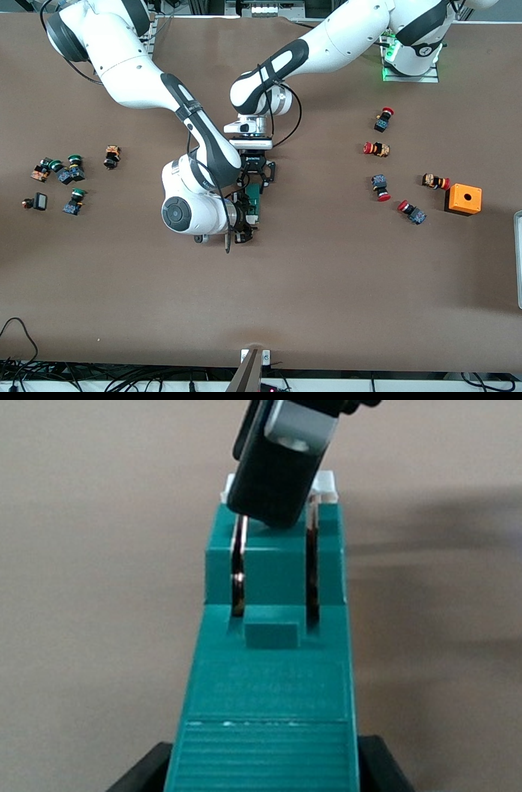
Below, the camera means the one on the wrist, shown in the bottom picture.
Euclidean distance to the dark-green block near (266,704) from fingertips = 3.3 cm
